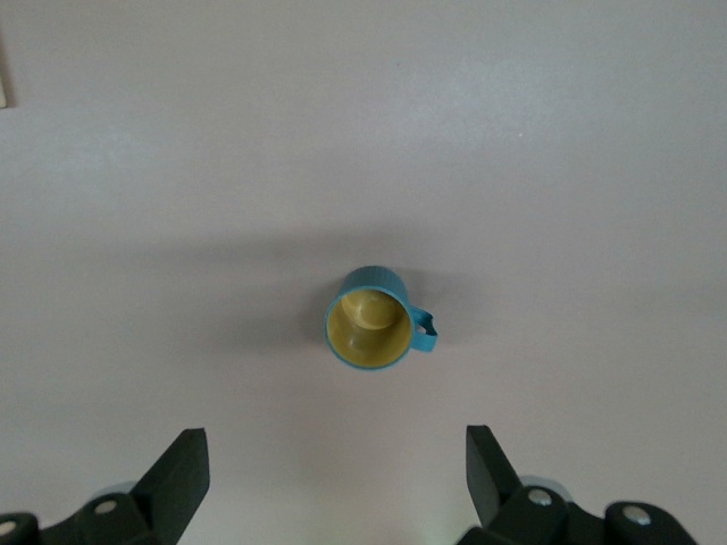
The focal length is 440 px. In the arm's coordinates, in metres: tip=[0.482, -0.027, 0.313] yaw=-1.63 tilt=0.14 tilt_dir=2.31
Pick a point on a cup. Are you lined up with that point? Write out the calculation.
Cup: at (372, 326)
Spot straight below the gripper: (382, 264)
Gap right in the image ≈ -0.013 m
Gap up in the image ≈ -0.072 m
Image right, in the arm's axes = (cos(yaw), sin(yaw)) = (cos(-1.63), sin(-1.63)) = (-0.059, -0.998)
Image up, in the arm's axes = (-sin(yaw), cos(yaw)) = (0.998, -0.059)
Move = gap right · image right + gap up · image up = -0.013 · (-0.059, -0.998) + (-0.072) · (0.998, -0.059) = (-0.071, 0.017) m
Goal = tip + move = (0.482, -0.027) + (-0.071, 0.017) = (0.411, -0.010) m
Distance to move = √((-0.071)² + 0.017²) = 0.073 m
Lined up (within 0.02 m)? 0.073 ≥ 0.02, so no
